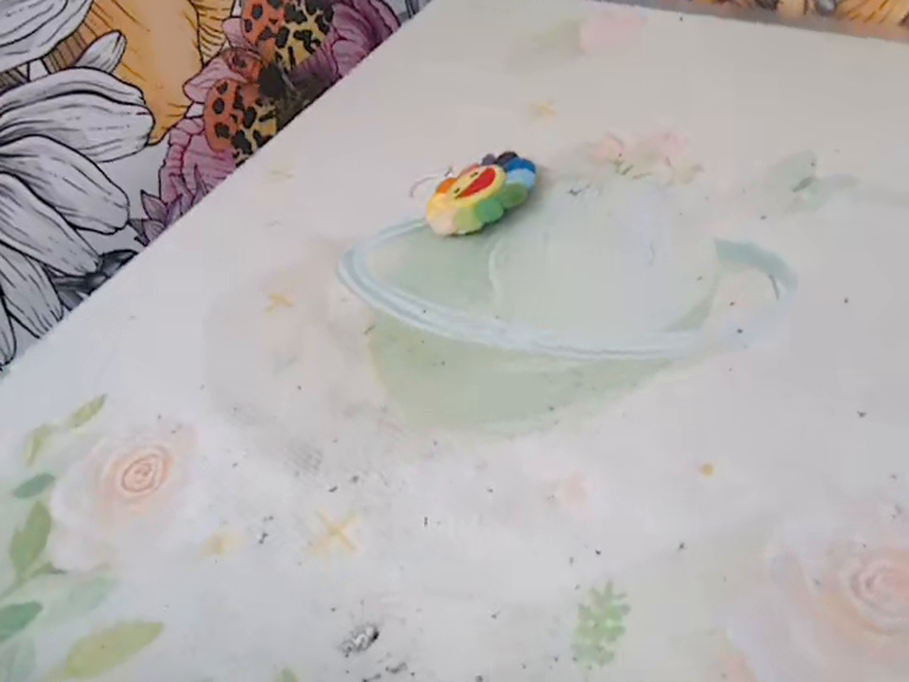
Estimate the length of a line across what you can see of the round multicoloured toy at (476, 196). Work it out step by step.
Actual span ≈ 7.3 cm
Edges: (425, 222), (535, 167)
Span in the image = √((535 − 425)² + (222 − 167)²) = 123 px
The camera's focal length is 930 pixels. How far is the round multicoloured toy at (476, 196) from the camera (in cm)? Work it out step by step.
Distance = focal length × actual span / span in the image = 930 × 7.3 / 123 = 55.2 cm
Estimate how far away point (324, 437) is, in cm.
50.0
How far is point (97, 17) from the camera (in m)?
0.664
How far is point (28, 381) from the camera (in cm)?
61.9
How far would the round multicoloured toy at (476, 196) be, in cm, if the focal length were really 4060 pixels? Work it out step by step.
Distance = focal length × actual span / span in the image = 4060 × 7.3 / 123 = 241.0 cm
